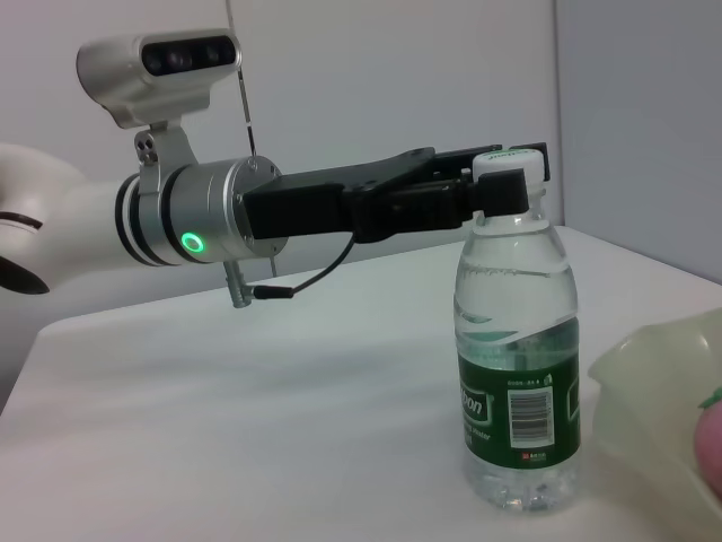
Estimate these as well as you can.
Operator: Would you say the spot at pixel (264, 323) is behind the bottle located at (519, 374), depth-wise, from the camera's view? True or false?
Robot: true
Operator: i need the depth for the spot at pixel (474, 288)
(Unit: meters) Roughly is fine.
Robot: 0.32 m
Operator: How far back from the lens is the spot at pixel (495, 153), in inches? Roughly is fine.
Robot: 12 in
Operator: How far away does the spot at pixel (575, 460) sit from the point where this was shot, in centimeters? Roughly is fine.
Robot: 35 cm
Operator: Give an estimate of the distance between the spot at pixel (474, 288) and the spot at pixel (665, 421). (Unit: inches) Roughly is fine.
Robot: 6 in
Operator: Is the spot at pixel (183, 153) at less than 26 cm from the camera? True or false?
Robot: false
